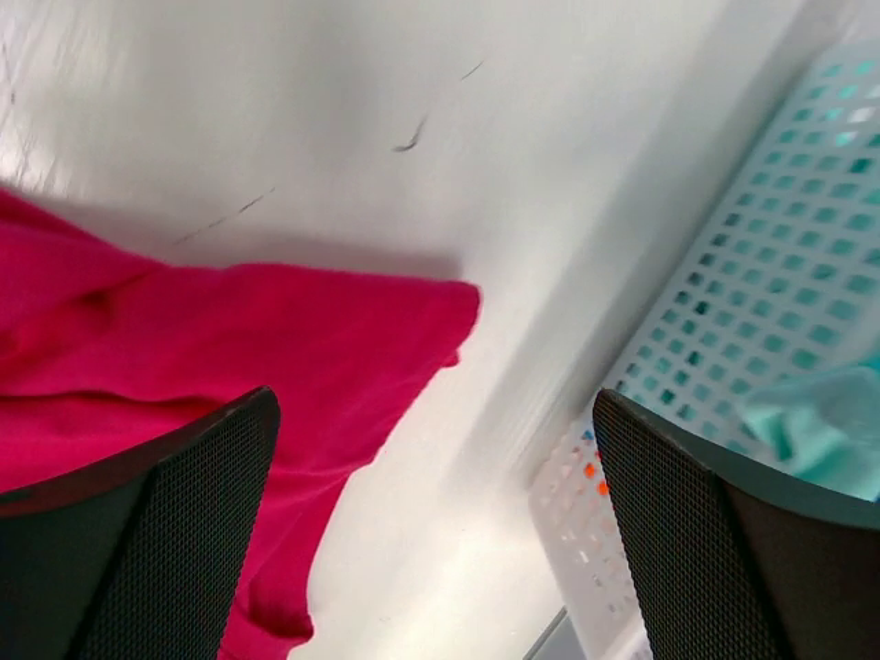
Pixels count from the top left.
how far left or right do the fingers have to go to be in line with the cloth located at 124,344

Left 9.4 centimetres.

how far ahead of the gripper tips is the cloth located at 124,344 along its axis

1.8 centimetres.

